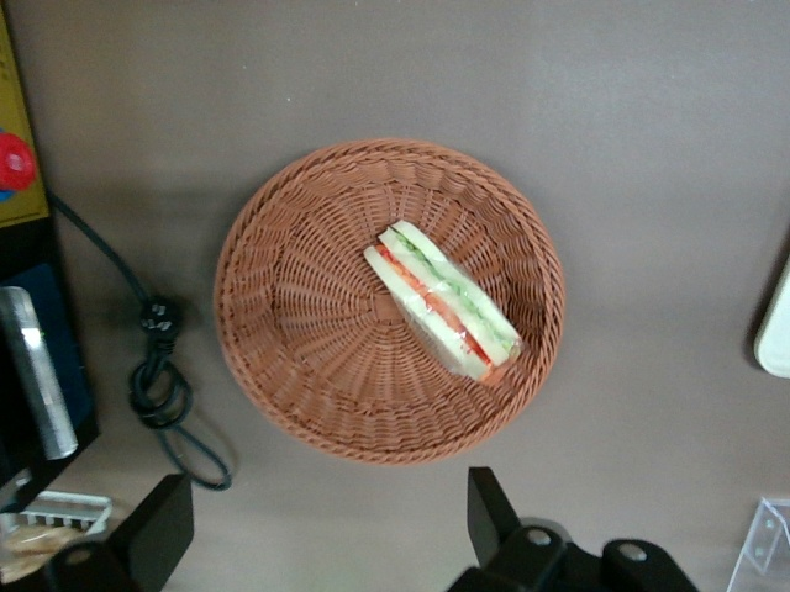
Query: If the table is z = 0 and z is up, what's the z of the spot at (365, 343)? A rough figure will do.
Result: It's 15 mm up.
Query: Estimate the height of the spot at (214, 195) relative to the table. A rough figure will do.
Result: Its height is 0 mm.
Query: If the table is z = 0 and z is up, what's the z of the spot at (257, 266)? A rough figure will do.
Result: It's 26 mm up.
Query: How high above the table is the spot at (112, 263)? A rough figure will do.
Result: Its height is 0 mm.
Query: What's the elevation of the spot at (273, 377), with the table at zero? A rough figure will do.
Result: Its height is 35 mm.
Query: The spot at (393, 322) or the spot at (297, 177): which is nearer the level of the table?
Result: The spot at (393, 322) is lower.
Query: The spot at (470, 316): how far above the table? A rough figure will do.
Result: Its height is 104 mm.
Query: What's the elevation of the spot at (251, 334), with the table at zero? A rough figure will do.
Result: Its height is 35 mm.
